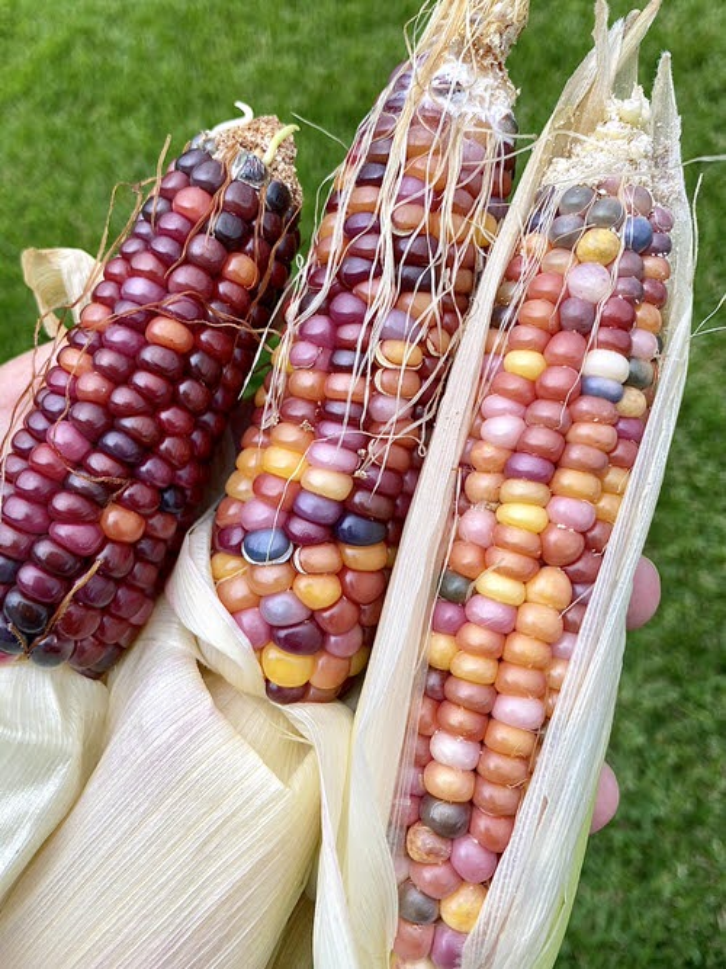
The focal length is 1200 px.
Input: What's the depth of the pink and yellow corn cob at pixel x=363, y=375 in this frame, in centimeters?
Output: 23.0
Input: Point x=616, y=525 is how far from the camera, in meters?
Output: 0.226
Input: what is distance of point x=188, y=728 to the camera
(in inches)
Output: 8.7
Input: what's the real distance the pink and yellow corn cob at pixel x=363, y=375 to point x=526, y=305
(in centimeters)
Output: 3.4
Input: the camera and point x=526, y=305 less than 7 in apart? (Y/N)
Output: N
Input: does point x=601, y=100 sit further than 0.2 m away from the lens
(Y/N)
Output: Y
